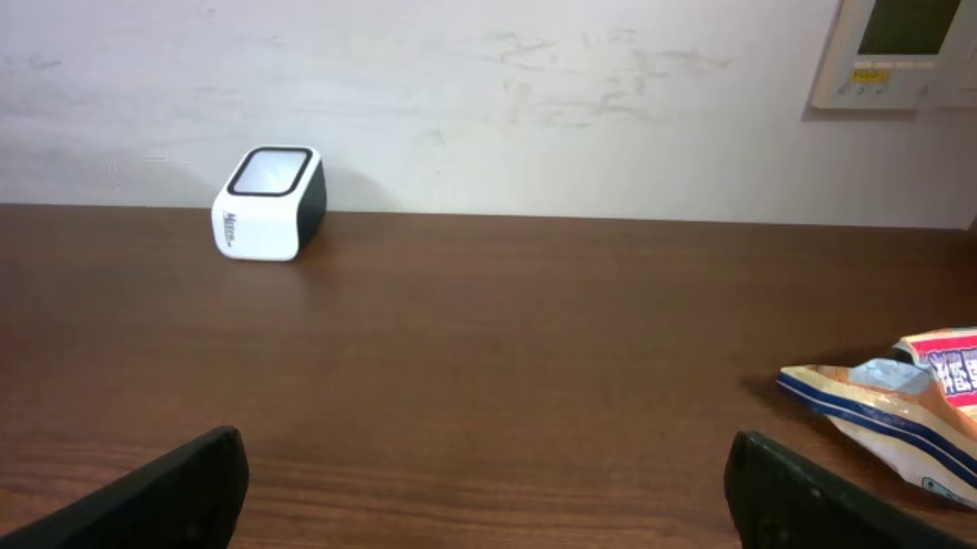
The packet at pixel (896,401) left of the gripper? no
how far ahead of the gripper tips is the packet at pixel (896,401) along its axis 164 mm
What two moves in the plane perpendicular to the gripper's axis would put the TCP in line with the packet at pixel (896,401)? right 245 mm and down 120 mm
